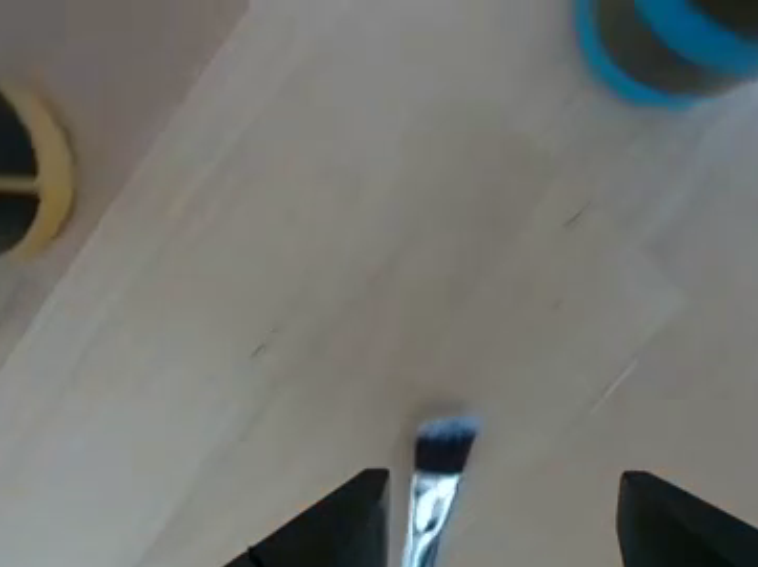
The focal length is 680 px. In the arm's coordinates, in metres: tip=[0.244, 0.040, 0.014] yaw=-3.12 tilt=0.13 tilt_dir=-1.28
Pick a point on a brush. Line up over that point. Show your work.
Brush: pixel (444, 438)
Spot straight below the gripper: (495, 446)
Gap right in the picture ≈ -0.010 m
Gap up in the picture ≈ 0.002 m
Picture right, in the arm's axes = (cos(yaw), sin(yaw)) = (cos(-3.12), sin(-3.12)) = (-1.000, -0.022)
Picture up, in the arm's axes = (-sin(yaw), cos(yaw)) = (0.022, -1.000)
Move = gap right * picture right + gap up * picture up = -0.010 * (-1.000, -0.022) + 0.002 * (0.022, -1.000) = (0.010, -0.002) m
New position = tip + move = (0.244, 0.040) + (0.010, -0.002) = (0.254, 0.038) m
Distance to move = sqrt(0.010^2 + (-0.002)^2) = 0.010 m
Lined up before the move (within 0.02 m)? 0.010 < 0.02, so yes
